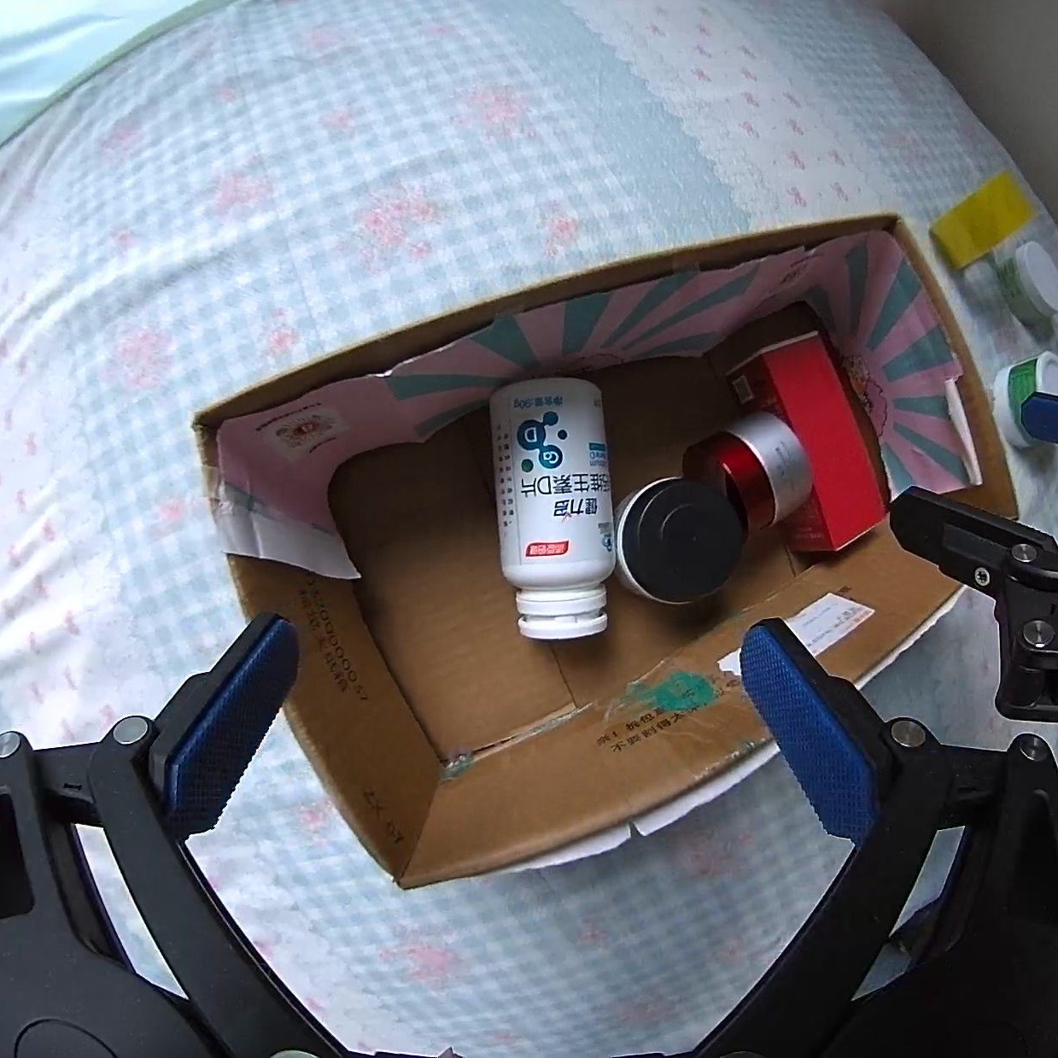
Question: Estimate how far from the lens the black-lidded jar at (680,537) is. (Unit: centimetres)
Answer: 22.4 cm

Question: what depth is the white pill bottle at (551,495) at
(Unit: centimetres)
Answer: 22.1 cm

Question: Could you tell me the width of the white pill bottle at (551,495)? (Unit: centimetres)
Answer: 5.1 cm

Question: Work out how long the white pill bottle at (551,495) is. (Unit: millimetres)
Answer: 115 mm

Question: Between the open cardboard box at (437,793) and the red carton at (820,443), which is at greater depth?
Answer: the red carton

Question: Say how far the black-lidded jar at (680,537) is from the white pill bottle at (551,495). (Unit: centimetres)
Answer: 6.1 cm

